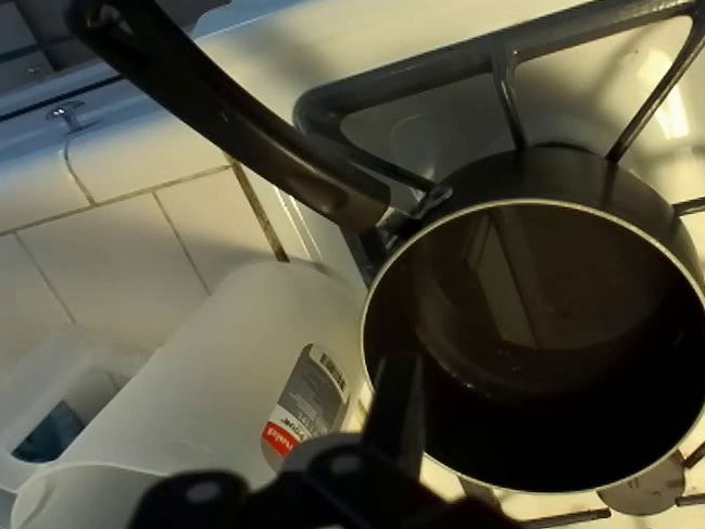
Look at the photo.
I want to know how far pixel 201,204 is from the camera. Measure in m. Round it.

Approx. 0.53 m

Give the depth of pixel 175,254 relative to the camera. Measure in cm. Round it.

Approx. 55 cm

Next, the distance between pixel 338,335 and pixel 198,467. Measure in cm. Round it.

Approx. 14 cm

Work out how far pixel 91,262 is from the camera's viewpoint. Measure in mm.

Approx. 574 mm

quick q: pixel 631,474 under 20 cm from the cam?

No

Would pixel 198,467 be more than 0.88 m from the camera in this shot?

No

